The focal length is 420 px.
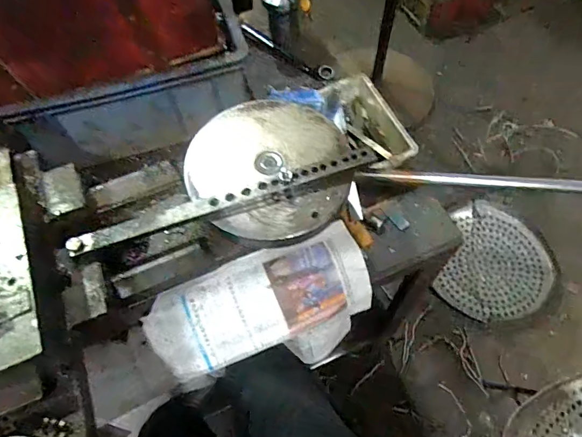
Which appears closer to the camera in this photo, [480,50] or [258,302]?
[258,302]

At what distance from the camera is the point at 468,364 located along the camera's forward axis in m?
1.19

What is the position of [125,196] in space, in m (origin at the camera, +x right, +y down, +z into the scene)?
(-0.197, -0.026, 0.502)

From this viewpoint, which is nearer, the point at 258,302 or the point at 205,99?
the point at 258,302

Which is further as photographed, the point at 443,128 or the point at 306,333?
the point at 443,128

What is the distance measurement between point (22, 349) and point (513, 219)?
4.525 ft

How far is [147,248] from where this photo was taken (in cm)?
48.1

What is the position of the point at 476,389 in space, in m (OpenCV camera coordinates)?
(0.509, 0.469, 1.163)

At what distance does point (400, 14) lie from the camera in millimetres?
1823

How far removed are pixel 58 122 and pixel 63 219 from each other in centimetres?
21.0

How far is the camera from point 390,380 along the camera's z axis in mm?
1187

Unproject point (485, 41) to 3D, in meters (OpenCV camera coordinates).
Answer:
(0.847, -0.769, 1.843)

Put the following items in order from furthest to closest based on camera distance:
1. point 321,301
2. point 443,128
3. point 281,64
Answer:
point 443,128
point 281,64
point 321,301

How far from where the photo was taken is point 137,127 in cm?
64.2

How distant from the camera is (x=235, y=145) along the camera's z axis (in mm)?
502

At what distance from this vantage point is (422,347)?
1.22m

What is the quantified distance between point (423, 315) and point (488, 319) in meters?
0.20

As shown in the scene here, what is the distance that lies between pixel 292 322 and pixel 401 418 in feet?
2.66

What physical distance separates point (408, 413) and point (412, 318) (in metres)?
0.26

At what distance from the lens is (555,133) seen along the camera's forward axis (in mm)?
1495

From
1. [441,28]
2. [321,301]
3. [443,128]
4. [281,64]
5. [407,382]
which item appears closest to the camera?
[321,301]

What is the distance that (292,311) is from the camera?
1.733 feet

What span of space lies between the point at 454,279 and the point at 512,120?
2.311ft
